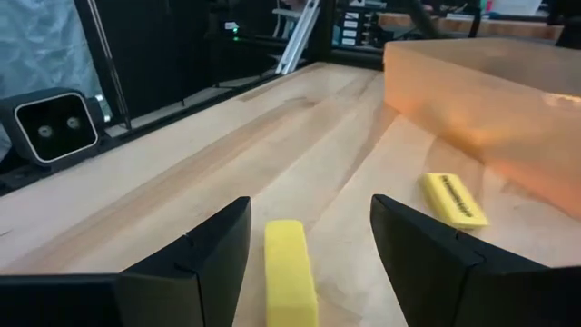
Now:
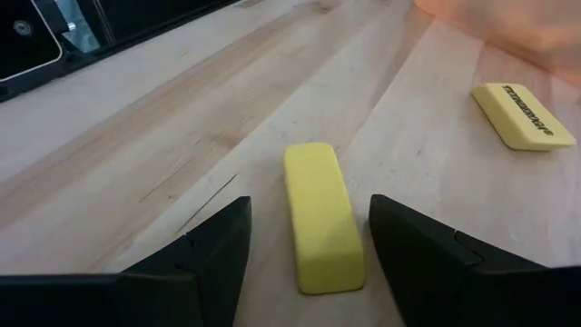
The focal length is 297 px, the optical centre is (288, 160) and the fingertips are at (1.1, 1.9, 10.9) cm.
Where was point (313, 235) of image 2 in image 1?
[280, 291]
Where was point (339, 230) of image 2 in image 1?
[300, 288]
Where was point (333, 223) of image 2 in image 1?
[296, 283]
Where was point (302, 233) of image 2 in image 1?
[272, 289]
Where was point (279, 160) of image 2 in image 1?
[260, 233]
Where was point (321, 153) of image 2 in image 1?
[293, 227]
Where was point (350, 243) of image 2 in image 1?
[308, 299]
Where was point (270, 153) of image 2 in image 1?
[253, 228]
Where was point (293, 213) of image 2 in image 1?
[267, 273]
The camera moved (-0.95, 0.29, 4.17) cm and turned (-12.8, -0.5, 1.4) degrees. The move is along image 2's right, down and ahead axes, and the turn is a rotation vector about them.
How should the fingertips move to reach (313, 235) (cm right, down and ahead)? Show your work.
In image 1: (280, 291)
Lens distortion: small
Without the rotation = (280, 291) rotated by (12.8, 0.5, -1.4) degrees = (285, 218)
Disparity in x = 285 - 313 = -28 px
Pixels from centre = 285 - 288 = -3 px
Depth = (focal length * move right - pixels from centre * move ahead) / disparity = (297 * (-0.95) - (-3) * 4.17) / (-28) = (-282.15 - (-12.51)) / (-28) = -269.64 / (-28) = 9.6 cm
Right of the camera = (x - centre x) * depth / focal length = (313 - 288) * 9.6 / 297 = 0.8 cm
Down from the camera = (y - centre y) * depth / focal length = (235 - 160) * 9.6 / 297 = 2.4 cm
Offset = (right, down, depth) - fingertips = (0.8, 2.4, 9.6) - (1.1, 1.9, 10.9) = (-0.3, 0.5, -1.3) cm
Would closing now pinch that exact spot? yes
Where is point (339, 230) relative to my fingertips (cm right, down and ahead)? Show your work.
In image 1: (300, 288)
Lens distortion: small
Without the rotation = (300, 288) rotated by (12.8, 0.5, -1.4) degrees = (304, 215)
Disparity in x = 304 - 339 = -35 px
Pixels from centre = 304 - 288 = 16 px
Depth = (focal length * move right - pixels from centre * move ahead) / disparity = (297 * (-0.95) - 16 * 4.17) / (-35) = (-282.15 - 66.72) / (-35) = -348.87 / (-35) = 10.0 cm
Right of the camera = (x - centre x) * depth / focal length = (339 - 288) * 10.0 / 297 = 1.7 cm
Down from the camera = (y - centre y) * depth / focal length = (230 - 160) * 10.0 / 297 = 2.4 cm
Offset = (right, down, depth) - fingertips = (1.7, 2.4, 10.0) - (1.1, 1.9, 10.9) = (0.6, 0.5, -0.9) cm
Would closing now pinch that exact spot? yes
